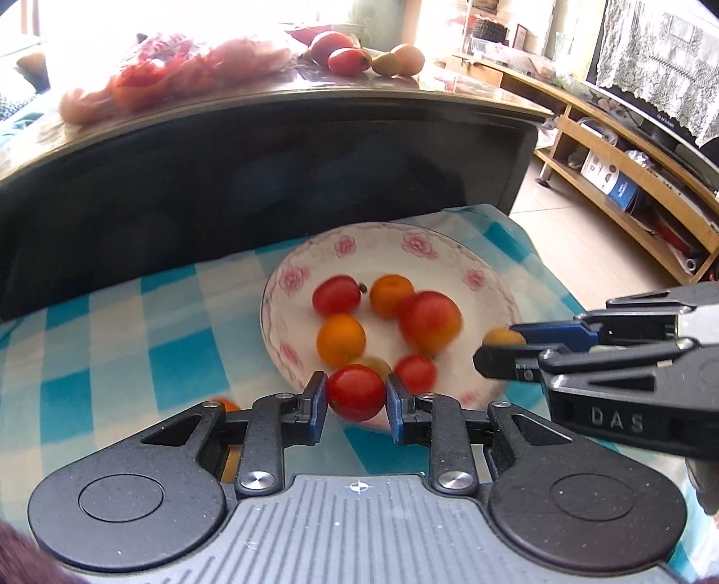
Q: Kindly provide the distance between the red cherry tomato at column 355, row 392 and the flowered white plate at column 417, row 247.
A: 173 millimeters
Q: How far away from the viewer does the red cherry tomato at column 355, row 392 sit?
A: 134 millimeters
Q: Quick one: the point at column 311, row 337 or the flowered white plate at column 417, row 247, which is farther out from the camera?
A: the flowered white plate at column 417, row 247
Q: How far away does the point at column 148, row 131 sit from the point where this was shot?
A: 162 millimeters
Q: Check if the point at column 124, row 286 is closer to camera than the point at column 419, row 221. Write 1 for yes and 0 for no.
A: 1
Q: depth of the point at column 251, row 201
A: 249 millimeters
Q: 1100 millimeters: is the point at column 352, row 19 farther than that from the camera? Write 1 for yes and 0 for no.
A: 1
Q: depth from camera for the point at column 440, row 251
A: 271 millimeters
